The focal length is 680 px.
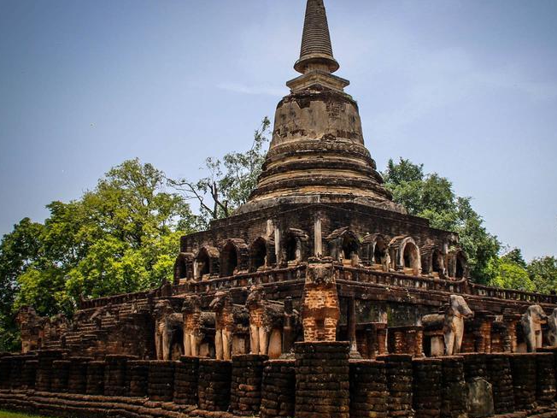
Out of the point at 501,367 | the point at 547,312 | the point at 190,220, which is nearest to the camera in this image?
the point at 501,367

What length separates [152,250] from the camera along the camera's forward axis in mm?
32347

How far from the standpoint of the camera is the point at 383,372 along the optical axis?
951 centimetres

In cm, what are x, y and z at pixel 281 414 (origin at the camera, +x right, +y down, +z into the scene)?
(5, 292, 987)

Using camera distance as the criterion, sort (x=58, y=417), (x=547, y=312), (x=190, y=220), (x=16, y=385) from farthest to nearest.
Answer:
(x=190, y=220) > (x=547, y=312) > (x=16, y=385) > (x=58, y=417)

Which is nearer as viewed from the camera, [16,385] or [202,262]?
[16,385]

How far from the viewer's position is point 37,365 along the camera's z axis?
51.9 feet

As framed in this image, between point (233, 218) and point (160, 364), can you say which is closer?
point (160, 364)

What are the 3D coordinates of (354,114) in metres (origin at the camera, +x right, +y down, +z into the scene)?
(3.19, -3.91, 28.02)

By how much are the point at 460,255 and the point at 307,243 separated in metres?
7.32

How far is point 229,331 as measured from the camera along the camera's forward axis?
54.9ft

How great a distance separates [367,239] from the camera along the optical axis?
22441 mm

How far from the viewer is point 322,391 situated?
9.34m

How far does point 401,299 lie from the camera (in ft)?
63.3

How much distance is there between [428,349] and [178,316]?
6.77 m

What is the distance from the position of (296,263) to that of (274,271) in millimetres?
1928

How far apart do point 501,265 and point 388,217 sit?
1802 cm

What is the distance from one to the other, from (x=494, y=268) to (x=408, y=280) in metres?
19.5

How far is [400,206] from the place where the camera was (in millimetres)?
25853

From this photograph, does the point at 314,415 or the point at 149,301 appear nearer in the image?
the point at 314,415

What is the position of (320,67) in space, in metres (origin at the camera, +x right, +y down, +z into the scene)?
(1.81, -6.02, 28.73)

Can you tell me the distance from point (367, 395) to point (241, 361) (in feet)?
7.71

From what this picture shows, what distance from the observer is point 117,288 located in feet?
101
